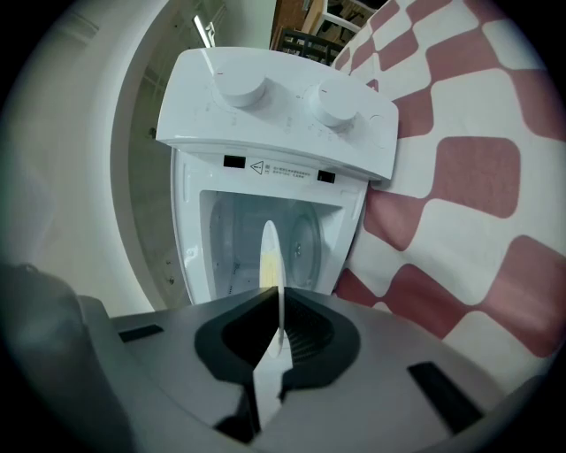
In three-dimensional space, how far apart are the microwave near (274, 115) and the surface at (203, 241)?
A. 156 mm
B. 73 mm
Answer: A. 156 mm
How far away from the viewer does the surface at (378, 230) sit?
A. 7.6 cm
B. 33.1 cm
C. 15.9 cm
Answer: C. 15.9 cm
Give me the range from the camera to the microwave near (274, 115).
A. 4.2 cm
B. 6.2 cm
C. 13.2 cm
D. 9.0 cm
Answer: D. 9.0 cm
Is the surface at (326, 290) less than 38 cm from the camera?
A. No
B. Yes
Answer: B. Yes
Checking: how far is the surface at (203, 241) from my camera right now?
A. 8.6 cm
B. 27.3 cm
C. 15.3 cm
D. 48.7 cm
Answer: C. 15.3 cm
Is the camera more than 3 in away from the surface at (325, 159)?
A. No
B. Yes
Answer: B. Yes
